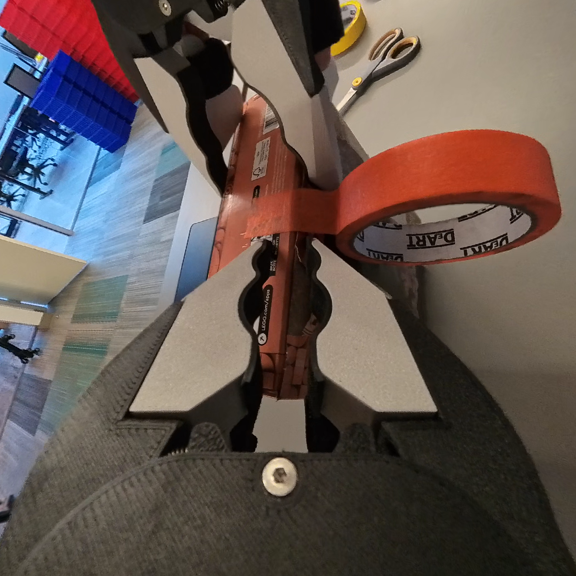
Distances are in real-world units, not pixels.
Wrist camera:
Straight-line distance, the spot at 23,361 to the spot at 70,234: one thousand four hundred ninety-two millimetres.
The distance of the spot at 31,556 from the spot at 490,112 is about five hundred three millimetres.
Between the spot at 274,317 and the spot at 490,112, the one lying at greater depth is the spot at 490,112.
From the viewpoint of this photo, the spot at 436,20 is four hundred forty-three millimetres away.
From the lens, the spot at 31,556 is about forty-six millimetres away.
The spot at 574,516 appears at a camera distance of two hundred forty-eight millimetres.
